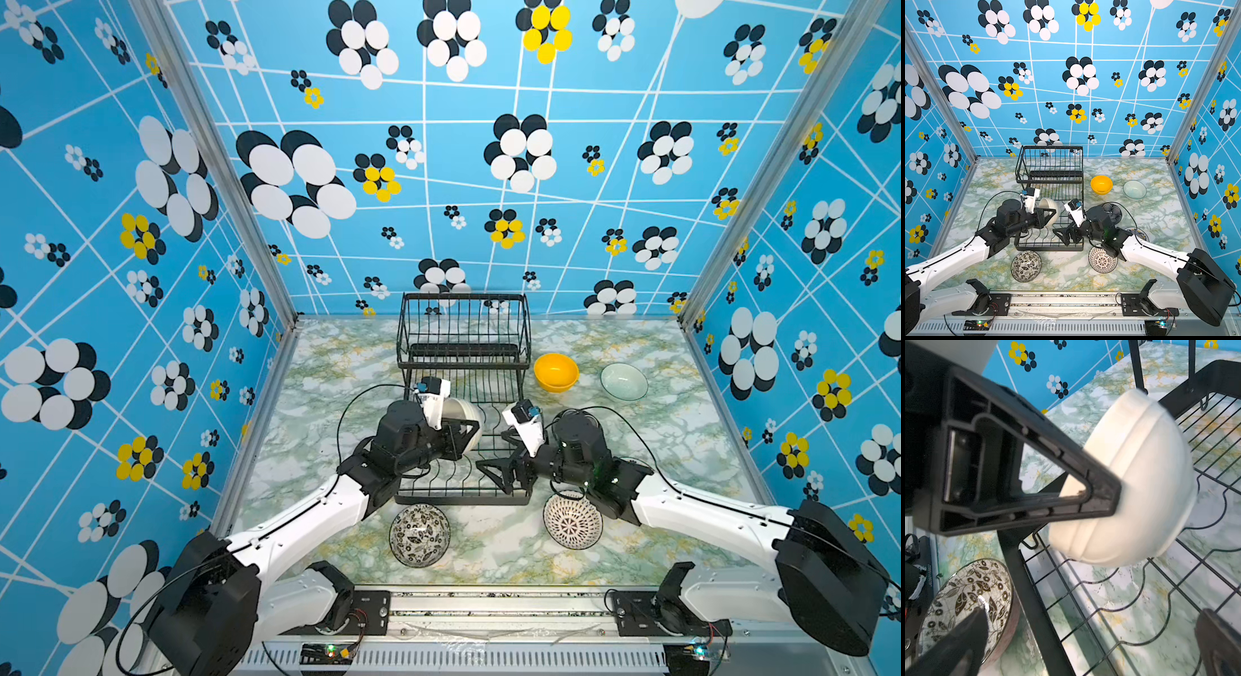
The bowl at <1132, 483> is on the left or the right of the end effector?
right
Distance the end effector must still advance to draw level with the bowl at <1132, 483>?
~0.035 meters
